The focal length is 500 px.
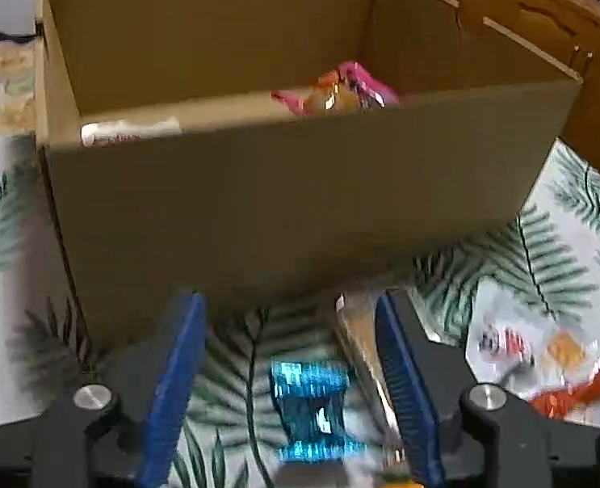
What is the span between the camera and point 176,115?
1.280 ft

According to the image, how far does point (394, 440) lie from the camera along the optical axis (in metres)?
0.210

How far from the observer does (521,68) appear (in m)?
0.309

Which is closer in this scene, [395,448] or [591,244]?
[395,448]

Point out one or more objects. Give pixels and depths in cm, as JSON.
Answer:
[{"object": "shiny blue foil-wrapped candy", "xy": [312, 410], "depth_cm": 20.7}]

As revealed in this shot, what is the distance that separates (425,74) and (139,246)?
30.1cm

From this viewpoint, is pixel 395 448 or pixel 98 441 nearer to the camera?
pixel 98 441

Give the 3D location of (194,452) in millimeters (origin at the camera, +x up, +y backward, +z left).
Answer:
(-94, -204, 46)

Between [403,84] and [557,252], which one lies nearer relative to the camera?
[557,252]

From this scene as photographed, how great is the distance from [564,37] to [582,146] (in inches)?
13.99

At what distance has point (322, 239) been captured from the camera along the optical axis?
0.801 ft

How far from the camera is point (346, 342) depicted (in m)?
0.245

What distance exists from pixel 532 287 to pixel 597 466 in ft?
0.861

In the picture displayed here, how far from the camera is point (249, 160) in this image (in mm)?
183

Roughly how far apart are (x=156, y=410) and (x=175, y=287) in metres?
0.142

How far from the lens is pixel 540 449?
68 mm

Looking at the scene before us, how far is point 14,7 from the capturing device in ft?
5.011

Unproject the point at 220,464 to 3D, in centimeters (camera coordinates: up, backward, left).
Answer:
(-9.8, -20.2, 3.4)
